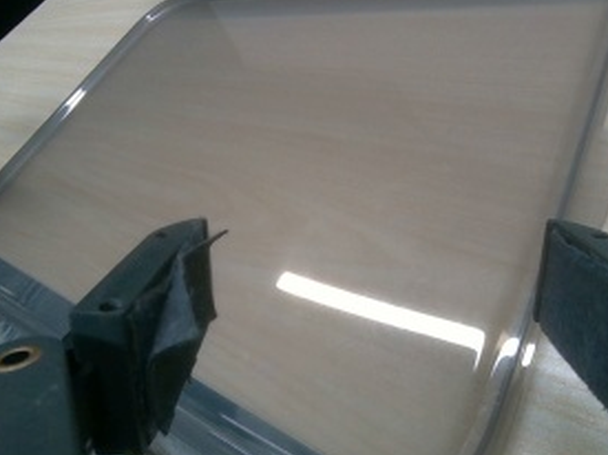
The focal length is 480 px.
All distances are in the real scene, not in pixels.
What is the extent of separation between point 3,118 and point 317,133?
0.275m

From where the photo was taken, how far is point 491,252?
0.499 feet

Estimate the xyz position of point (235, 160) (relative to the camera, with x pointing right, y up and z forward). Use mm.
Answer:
(-32, 32, 228)

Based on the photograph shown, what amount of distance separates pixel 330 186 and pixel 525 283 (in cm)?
8.4

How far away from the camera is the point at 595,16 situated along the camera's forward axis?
0.612ft

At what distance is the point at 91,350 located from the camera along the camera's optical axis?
68 millimetres

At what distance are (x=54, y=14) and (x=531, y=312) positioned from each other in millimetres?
485

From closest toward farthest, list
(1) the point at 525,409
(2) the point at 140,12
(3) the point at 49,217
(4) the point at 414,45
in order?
(1) the point at 525,409
(4) the point at 414,45
(3) the point at 49,217
(2) the point at 140,12

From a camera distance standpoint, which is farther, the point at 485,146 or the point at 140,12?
the point at 140,12

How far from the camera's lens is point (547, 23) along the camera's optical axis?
0.641ft

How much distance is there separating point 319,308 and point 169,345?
0.095 meters

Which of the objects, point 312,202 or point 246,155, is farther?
point 246,155

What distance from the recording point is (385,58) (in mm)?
225

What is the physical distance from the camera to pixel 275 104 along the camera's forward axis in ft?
0.784

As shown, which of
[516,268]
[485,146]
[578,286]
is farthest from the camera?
[485,146]

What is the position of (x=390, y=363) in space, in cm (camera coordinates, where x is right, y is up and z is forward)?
(2.7, -4.1, 14.7)

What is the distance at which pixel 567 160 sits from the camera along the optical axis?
6.24 inches

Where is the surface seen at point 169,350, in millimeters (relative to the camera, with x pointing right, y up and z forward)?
(-21, -19, 76)

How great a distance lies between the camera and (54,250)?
247mm

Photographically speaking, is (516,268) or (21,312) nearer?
(516,268)

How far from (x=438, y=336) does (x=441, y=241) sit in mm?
33

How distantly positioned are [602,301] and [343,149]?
0.462ft

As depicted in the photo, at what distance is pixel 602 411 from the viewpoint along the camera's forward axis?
11.8 cm
